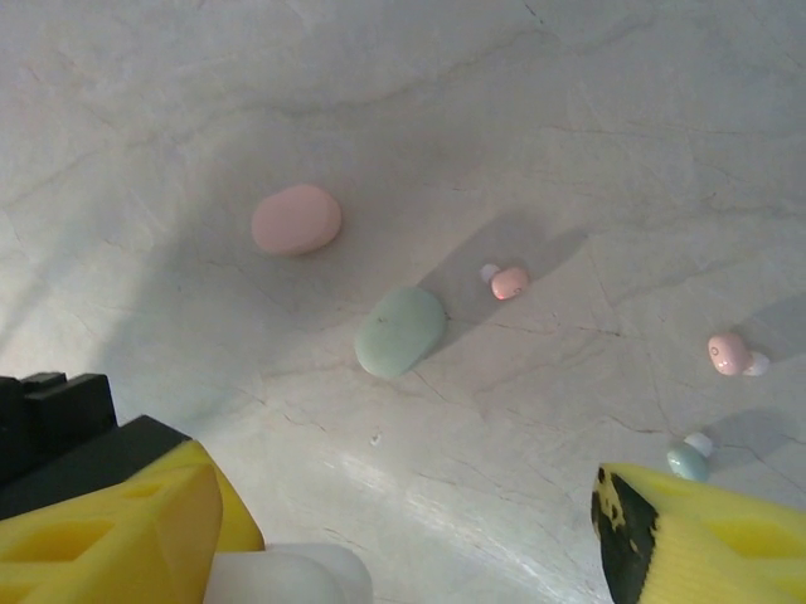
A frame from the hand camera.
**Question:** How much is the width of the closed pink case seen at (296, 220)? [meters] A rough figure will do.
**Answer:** 0.04

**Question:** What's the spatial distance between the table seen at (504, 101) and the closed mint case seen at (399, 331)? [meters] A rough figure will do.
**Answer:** 0.15

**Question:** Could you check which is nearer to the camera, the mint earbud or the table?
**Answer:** mint earbud

